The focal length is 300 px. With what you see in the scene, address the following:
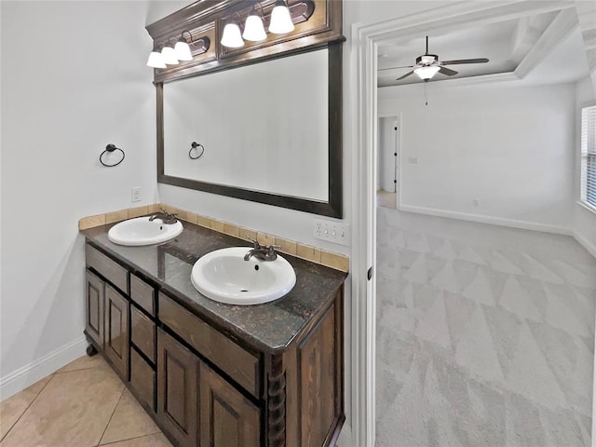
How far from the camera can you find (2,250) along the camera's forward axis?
1749 millimetres

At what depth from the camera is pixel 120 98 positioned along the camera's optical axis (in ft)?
7.23

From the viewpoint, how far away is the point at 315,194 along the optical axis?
1.52m

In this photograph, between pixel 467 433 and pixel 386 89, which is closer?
pixel 467 433

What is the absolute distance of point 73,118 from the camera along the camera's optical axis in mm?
1975

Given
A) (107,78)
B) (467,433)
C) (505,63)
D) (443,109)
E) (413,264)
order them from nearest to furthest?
(467,433), (107,78), (413,264), (505,63), (443,109)

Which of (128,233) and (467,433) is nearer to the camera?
(467,433)

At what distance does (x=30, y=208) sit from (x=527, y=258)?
5156 mm

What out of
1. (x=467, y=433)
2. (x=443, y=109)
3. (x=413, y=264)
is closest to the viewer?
(x=467, y=433)

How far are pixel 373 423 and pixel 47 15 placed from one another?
9.68 ft

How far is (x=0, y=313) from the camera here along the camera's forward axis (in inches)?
70.2

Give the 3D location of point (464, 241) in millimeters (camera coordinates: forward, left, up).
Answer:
(4688, -2591, -283)

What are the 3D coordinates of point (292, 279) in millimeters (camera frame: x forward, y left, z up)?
(1293, 22, -242)

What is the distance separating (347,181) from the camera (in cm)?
138

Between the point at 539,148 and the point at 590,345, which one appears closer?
the point at 590,345

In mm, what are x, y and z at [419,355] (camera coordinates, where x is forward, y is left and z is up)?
(2121, -857, -929)

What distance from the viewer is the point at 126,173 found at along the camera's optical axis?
2324mm

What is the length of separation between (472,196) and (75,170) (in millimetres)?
6264

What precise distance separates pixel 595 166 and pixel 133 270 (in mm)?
5824

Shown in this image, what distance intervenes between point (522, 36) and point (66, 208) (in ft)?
15.4

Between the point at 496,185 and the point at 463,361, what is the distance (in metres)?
4.65

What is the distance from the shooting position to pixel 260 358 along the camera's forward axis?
998mm

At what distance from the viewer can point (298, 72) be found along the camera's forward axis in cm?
150
